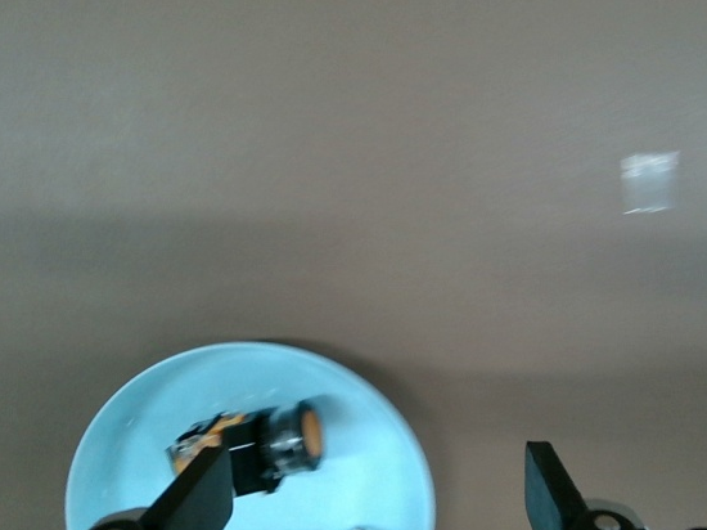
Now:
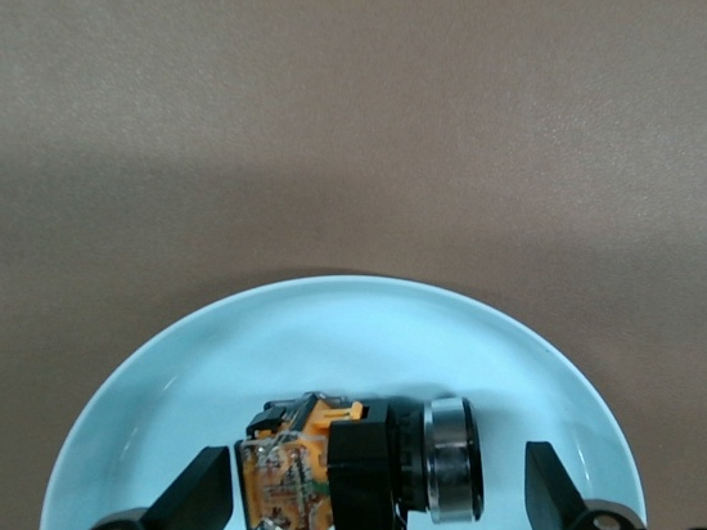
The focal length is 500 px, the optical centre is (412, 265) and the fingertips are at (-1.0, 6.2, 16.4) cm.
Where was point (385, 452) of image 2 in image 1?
[251, 439]
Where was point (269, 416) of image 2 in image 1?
[190, 428]
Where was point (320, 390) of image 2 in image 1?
[224, 410]
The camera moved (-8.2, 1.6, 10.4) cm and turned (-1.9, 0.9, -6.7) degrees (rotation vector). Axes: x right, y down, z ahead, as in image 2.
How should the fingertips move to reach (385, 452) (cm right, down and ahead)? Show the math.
Same point in image 1: (251, 439)
Lens distortion: small
With the camera's turn undone = (251, 439) rotated by (1.9, -0.9, 6.7) degrees = (226, 401)
Disparity in x = 226 - 385 = -159 px
Pixels from centre = 226 - 412 = -186 px
Depth = (focal length · move right - pixels from centre · move ahead) / disparity = (500 · (-8.2) - (-186) · 10.4) / (-159) = (-4100 - (-1934.4)) / (-159) = -2165.6 / (-159) = 13.6 cm
Right of the camera = (x - centre x) · depth / focal length = (385 - 412) · 13.6 / 500 = -0.7 cm
Down from the camera = (y - centre y) · depth / focal length = (452 - 265) · 13.6 / 500 = 5.1 cm
From the fingertips = (right, down, depth) - fingertips = (-0.7, 5.1, 13.6) - (-1.0, 6.2, 16.4) = (0.3, -1.1, -2.8) cm
Between the fingers? maybe
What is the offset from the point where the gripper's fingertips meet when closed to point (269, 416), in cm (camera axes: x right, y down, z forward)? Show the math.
Same point in image 1: (190, 428)
Lens distortion: small
With the camera's turn undone = (190, 428) rotated by (1.9, -0.9, 6.7) degrees = (166, 384)
Disparity in x = 166 - 269 = -103 px
Pixels from centre = 166 - 412 = -246 px
Depth = (focal length · move right - pixels from centre · move ahead) / disparity = (500 · (-8.2) - (-246) · 10.4) / (-103) = (-4100 - (-2558.4)) / (-103) = -1541.6 / (-103) = 15.0 cm
Right of the camera = (x - centre x) · depth / focal length = (269 - 412) · 15.0 / 500 = -4.3 cm
Down from the camera = (y - centre y) · depth / focal length = (416 - 265) · 15.0 / 500 = 4.5 cm
From the fingertips = (right, down, depth) - fingertips = (-4.3, 4.5, 15.0) - (-1.0, 6.2, 16.4) = (-3.3, -1.7, -1.4) cm
Between the fingers? no
